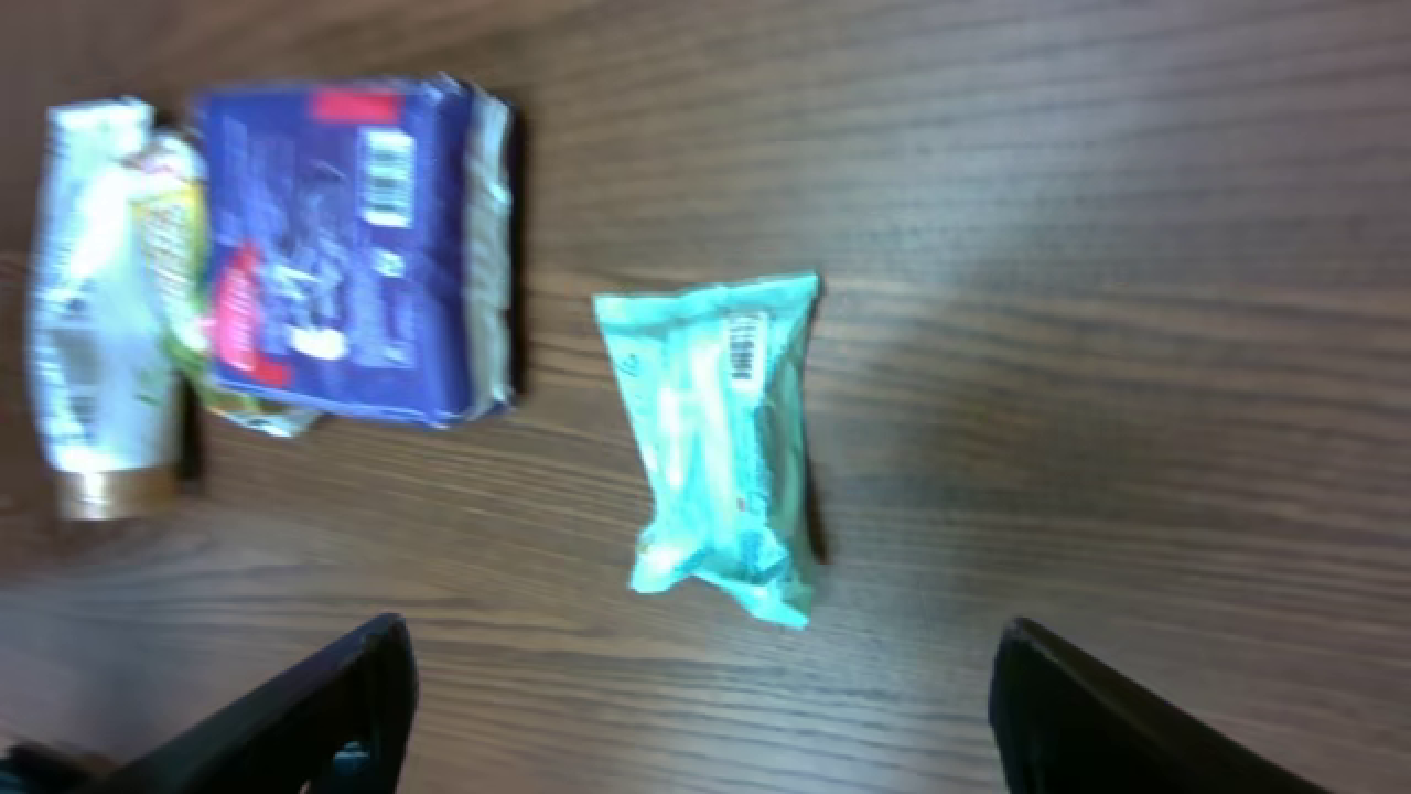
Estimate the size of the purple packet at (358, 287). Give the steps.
Physical span ≈ 12.6 cm
Opposite edges: (352, 83), (363, 416)
Span in the image = sqrt((363 - 352)^2 + (416 - 83)^2) = 333 px
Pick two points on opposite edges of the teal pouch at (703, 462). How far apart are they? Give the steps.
Physical span ≈ 11.1 cm
Opposite edges: (701, 579), (707, 288)
Span in the image = sqrt((707 - 701)^2 + (579 - 288)^2) = 291 px
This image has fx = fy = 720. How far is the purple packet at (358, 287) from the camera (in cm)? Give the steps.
Depth = focal length * physical span / span in the image = 720 * 12.6 / 333 = 27.2 cm
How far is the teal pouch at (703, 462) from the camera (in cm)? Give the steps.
Depth = focal length * physical span / span in the image = 720 * 11.1 / 291 = 27.5 cm
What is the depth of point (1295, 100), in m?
0.211
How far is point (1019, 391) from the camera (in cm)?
25.2
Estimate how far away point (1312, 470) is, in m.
0.226
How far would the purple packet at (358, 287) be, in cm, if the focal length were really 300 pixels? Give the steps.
Depth = focal length * physical span / span in the image = 300 * 12.6 / 333 = 11.4 cm
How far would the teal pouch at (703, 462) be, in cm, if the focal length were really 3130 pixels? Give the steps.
Depth = focal length * physical span / span in the image = 3130 * 11.1 / 291 = 119.4 cm
